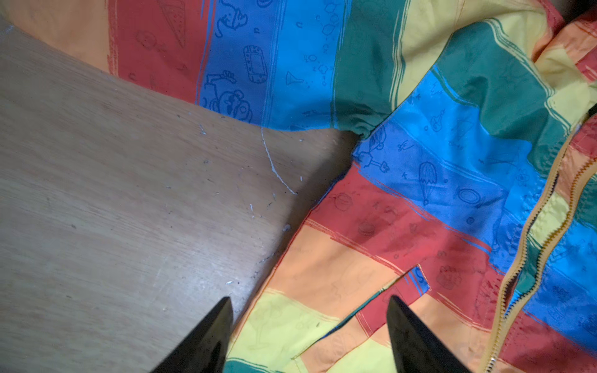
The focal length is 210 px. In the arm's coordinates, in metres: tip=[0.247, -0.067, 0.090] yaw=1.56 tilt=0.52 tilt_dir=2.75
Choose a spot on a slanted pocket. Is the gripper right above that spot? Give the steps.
Slanted pocket: at (380, 291)
Where the gripper would land: (281, 253)
Error right in the picture ≈ 0.089 m
Error up in the picture ≈ -0.038 m
Picture right, in the arm's axes = (cos(yaw), sin(yaw)) = (cos(1.56), sin(1.56)) = (0.011, 1.000)
Picture up, in the arm's axes = (-sin(yaw), cos(yaw)) = (-1.000, 0.011)
Move = error right × picture right + error up × picture up = 0.089 × (0.011, 1.000) + (-0.038) × (-1.000, 0.011) = (0.039, 0.089) m
Target = tip + move = (0.247, -0.067) + (0.039, 0.089) = (0.286, 0.022) m
Distance to move = √(0.039² + 0.089²) = 0.097 m
Lined up (within 0.02 m)? 0.097 ≥ 0.02, so no
